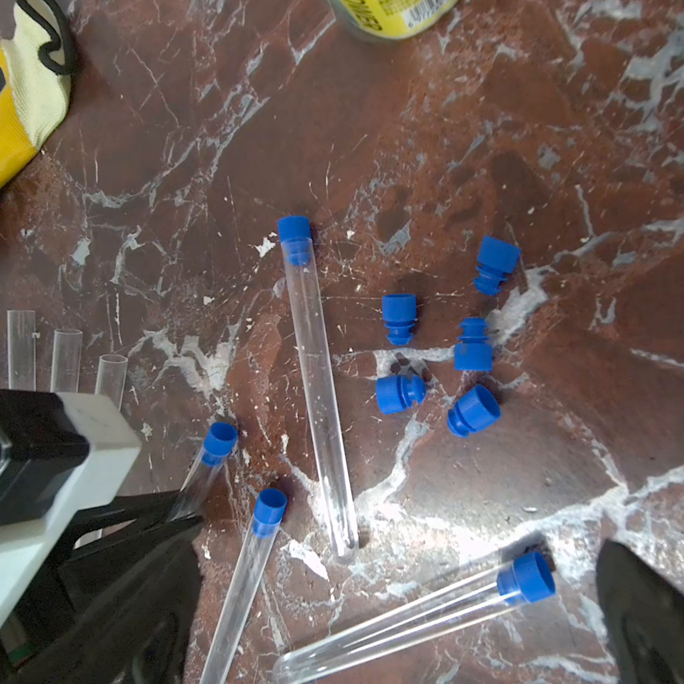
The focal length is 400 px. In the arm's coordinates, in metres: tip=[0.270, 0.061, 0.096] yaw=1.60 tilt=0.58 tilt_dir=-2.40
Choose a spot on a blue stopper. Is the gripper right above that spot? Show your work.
Blue stopper: pixel (476, 411)
Spot straight below the gripper: (476, 444)
Offset right in the image ~ 0.002 m
Offset up in the image ~ 0.017 m
Image right, in the arm's axes = (cos(yaw), sin(yaw)) = (cos(1.60), sin(1.60)) = (-0.029, 1.000)
Image up, in the arm's axes = (-sin(yaw), cos(yaw)) = (-1.000, -0.029)
Move = offset right * image right + offset up * image up = 0.002 * (-0.029, 1.000) + 0.017 * (-1.000, -0.029) = (-0.017, 0.002) m
Target = tip + move = (0.270, 0.061) + (-0.017, 0.002) = (0.253, 0.063) m
Length of the move = sqrt((-0.017)**2 + 0.002**2) = 0.017 m
Lined up (within 0.02 m)? 0.017 < 0.02, so yes
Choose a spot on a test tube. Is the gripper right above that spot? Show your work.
Test tube: pixel (294, 230)
Spot straight below the gripper: (476, 444)
Offset right in the image ~ -0.087 m
Offset up in the image ~ 0.091 m
Image right, in the arm's axes = (cos(yaw), sin(yaw)) = (cos(1.60), sin(1.60)) = (-0.029, 1.000)
Image up, in the arm's axes = (-sin(yaw), cos(yaw)) = (-1.000, -0.029)
Move = offset right * image right + offset up * image up = -0.087 * (-0.029, 1.000) + 0.091 * (-1.000, -0.029) = (-0.088, -0.090) m
Target = tip + move = (0.270, 0.061) + (-0.088, -0.090) = (0.182, -0.029) m
Length of the move = sqrt((-0.088)**2 + (-0.090)**2) = 0.126 m
Lined up (within 0.02 m)? 0.126 >= 0.02, so no
